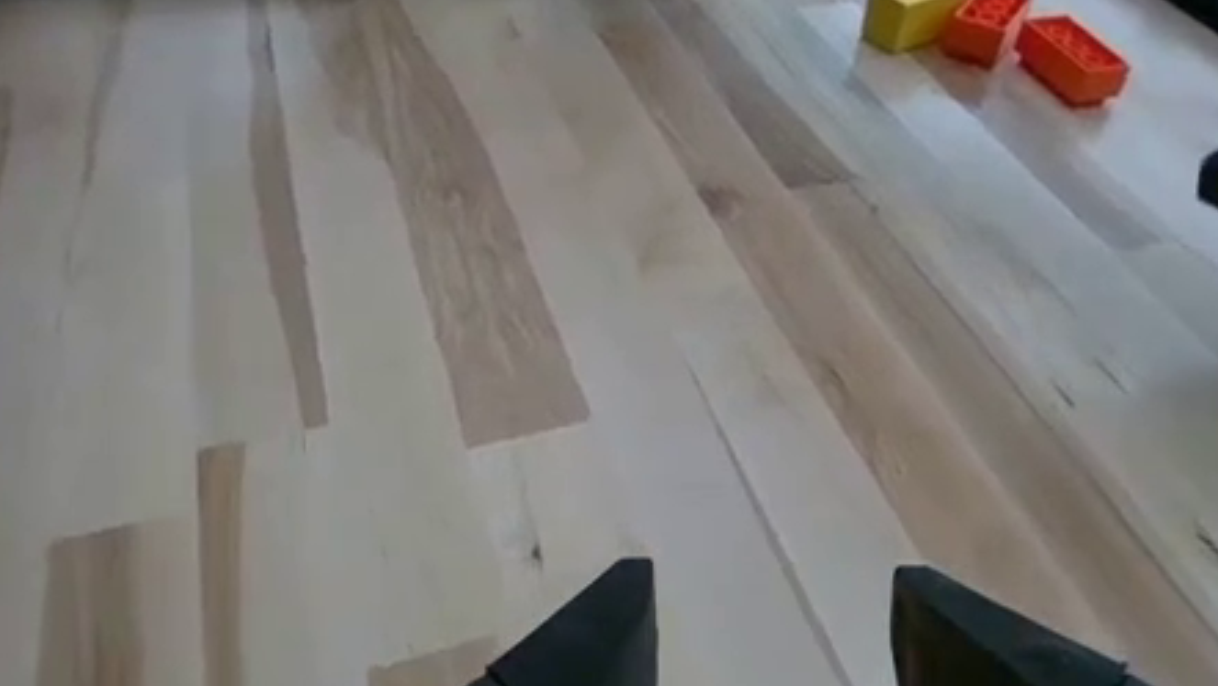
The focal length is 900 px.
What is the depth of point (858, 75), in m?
0.514
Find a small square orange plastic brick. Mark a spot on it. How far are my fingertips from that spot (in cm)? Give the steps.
Where the fingertips would meet: pixel (784, 592), depth: about 10.9 cm
Small square orange plastic brick: pixel (1076, 64), depth: about 49.8 cm
Ahead = object depth - fingertip depth = 49.8 - 10.9 = 38.9 cm
Right of the fingertips: about 20.1 cm
Down from the fingertips: about -22.9 cm
Total distance = sqrt(ahead^2 + right^2 + down^2) = sqrt(38.9^2 + 20.1^2 + (-22.9)^2) = 49.4 cm
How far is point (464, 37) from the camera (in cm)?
50.8
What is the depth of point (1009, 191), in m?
0.449
